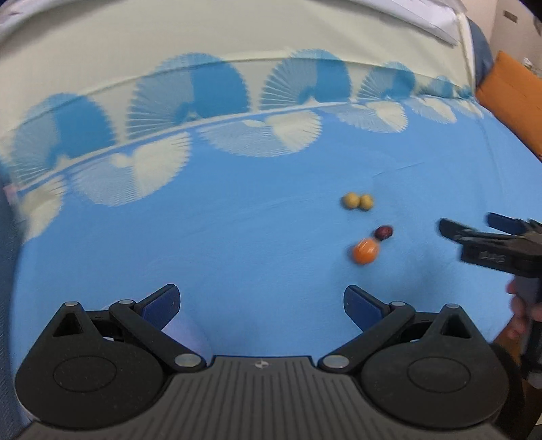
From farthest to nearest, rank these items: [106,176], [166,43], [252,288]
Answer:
1. [106,176]
2. [166,43]
3. [252,288]

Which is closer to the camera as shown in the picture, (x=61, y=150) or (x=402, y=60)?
(x=61, y=150)

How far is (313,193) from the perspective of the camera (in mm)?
416

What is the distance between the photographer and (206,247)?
14.00 inches

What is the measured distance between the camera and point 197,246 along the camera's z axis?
357mm

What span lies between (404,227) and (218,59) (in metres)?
0.48

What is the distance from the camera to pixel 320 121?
549 millimetres

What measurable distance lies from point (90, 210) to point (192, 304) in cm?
28.4

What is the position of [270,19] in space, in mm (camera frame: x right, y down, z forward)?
(13, -445, 409)

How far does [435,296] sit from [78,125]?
27.77 inches

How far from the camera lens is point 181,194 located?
416 millimetres

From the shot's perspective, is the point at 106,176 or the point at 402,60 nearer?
the point at 106,176

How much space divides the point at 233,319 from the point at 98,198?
13.75 inches

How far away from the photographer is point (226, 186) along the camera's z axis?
426 mm

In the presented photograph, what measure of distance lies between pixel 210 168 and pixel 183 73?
0.21 meters

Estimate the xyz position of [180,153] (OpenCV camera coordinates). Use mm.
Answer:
(-167, -146, 474)

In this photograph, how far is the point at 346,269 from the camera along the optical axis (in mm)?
333

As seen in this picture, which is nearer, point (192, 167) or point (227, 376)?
point (227, 376)

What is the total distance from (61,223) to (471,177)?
915 millimetres

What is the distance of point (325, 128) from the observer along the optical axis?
0.53 metres

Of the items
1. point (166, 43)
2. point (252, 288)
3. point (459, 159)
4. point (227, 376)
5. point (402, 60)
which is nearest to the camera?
point (227, 376)

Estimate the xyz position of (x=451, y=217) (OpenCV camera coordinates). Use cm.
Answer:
(35.7, -1.5, 38.2)

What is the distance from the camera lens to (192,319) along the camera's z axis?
0.29 m
